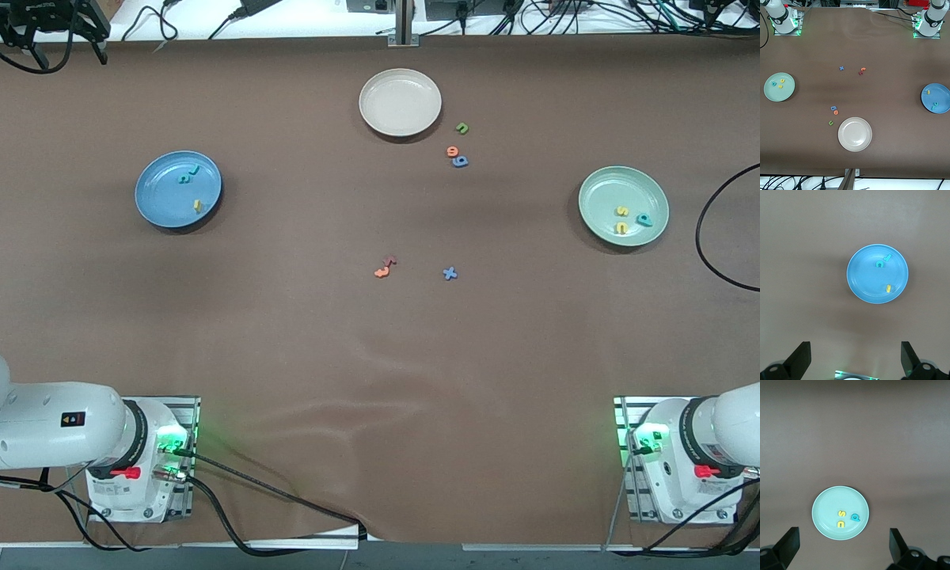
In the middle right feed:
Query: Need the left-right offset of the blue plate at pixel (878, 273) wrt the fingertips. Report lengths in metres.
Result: Estimate: 0.050 metres to the right.
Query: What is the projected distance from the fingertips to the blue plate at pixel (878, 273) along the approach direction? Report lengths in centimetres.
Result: Roughly 35.5 centimetres.
